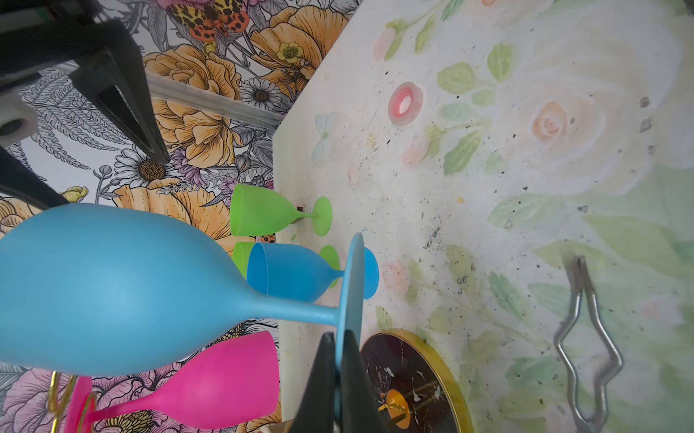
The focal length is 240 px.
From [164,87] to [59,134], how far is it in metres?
0.236

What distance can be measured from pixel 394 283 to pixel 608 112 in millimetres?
252

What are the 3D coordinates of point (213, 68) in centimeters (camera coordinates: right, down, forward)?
(-31.9, -33.5, 62.3)

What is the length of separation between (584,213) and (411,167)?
0.567ft

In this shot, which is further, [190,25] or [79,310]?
[190,25]

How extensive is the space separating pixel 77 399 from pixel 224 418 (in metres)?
0.119

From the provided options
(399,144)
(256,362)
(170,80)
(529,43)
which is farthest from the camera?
(170,80)

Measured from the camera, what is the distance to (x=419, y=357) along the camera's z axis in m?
0.268

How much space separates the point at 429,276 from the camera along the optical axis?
287 mm

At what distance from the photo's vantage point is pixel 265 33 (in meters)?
0.557

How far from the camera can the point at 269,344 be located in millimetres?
282

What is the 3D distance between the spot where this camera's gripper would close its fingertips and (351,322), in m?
0.011

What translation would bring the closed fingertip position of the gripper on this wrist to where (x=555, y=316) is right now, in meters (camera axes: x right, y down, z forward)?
(0.174, 0.030, 0.100)

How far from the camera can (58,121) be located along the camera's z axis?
0.519m

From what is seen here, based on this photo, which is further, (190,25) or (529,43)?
(190,25)

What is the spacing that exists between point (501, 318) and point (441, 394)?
95 millimetres

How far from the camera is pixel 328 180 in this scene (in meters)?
0.490

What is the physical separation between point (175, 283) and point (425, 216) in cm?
26.9

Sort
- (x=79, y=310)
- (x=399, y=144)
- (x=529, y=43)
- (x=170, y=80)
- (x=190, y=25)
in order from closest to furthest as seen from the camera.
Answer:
(x=79, y=310), (x=529, y=43), (x=399, y=144), (x=190, y=25), (x=170, y=80)

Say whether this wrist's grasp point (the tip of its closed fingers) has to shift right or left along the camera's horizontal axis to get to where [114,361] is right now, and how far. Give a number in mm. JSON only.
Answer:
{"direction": "left", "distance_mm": 79}

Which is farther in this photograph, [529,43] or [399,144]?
[399,144]

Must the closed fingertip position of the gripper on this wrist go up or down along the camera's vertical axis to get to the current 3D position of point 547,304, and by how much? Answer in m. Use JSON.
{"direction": "down", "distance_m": 0.022}

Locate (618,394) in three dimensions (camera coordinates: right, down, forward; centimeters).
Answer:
(18.9, 11.8, 16.5)

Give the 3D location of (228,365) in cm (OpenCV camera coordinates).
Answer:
(-11.4, 15.3, 25.4)

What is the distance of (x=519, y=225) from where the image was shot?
0.717 ft

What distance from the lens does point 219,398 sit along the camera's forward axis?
238 mm

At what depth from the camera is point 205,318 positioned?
91mm
